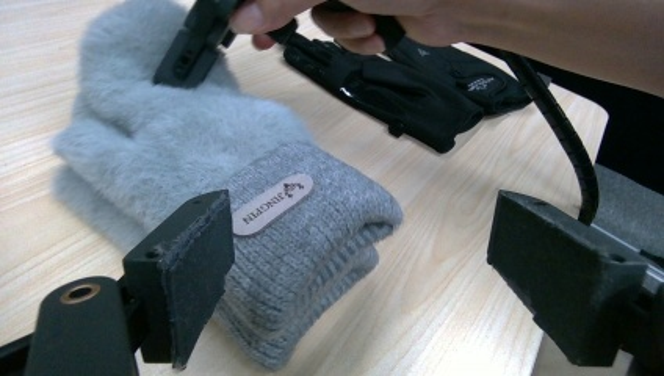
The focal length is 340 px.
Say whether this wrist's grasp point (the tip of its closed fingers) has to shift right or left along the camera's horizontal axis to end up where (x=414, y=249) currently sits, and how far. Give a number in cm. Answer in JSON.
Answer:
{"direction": "right", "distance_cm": 4.2}

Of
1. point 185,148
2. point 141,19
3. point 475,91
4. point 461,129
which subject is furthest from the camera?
point 475,91

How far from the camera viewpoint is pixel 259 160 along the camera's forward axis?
0.165 m

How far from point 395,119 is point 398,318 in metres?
0.173

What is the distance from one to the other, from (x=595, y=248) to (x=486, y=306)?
0.478 ft

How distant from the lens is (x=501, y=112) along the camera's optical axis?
0.340 metres

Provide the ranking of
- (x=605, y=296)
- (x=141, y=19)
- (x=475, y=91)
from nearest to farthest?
(x=605, y=296)
(x=141, y=19)
(x=475, y=91)

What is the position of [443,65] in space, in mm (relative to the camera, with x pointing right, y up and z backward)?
(125, 138, -379)

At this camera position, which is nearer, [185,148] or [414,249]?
[185,148]

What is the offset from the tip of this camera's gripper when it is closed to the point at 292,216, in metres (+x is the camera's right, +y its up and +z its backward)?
(-0.027, -0.005, -0.031)

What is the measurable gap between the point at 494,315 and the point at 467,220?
0.069 meters

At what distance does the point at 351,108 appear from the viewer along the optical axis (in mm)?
308

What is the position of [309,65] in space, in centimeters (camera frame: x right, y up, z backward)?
(-2.3, 12.0, -33.1)

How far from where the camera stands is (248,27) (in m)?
0.176

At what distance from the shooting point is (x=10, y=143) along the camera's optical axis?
215 millimetres

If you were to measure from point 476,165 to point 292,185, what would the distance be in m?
0.190

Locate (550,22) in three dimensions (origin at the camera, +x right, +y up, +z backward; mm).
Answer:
(109, 82, -168)

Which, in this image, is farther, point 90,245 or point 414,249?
point 414,249

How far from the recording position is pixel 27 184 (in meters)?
0.197

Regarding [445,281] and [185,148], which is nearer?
[185,148]

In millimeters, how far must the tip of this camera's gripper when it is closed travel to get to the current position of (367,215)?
40

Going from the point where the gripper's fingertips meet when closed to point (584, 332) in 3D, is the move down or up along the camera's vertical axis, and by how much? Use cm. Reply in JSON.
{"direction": "down", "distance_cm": 2.2}

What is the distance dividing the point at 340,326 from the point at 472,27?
6.84 inches

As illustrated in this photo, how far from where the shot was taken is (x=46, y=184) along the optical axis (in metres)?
0.199

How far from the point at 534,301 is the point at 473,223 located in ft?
0.539

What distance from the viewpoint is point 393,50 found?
0.383 meters

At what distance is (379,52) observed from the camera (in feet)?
0.663
